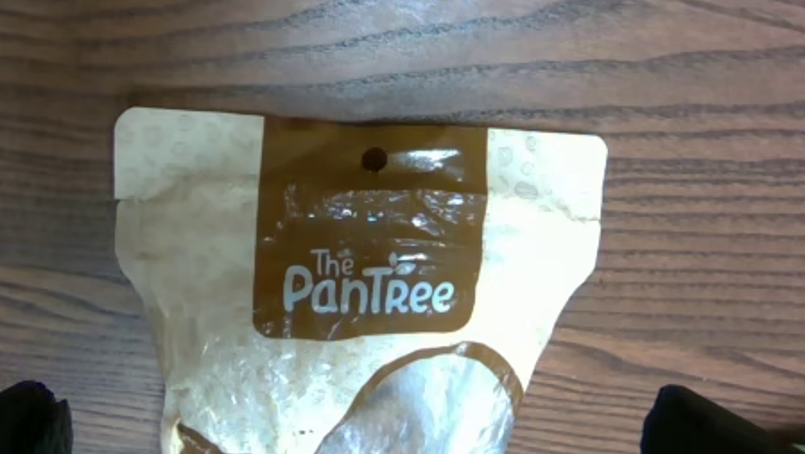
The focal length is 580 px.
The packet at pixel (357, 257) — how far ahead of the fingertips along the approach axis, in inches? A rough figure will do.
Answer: Approximately 3 inches.
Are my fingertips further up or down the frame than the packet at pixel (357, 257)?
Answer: Down.
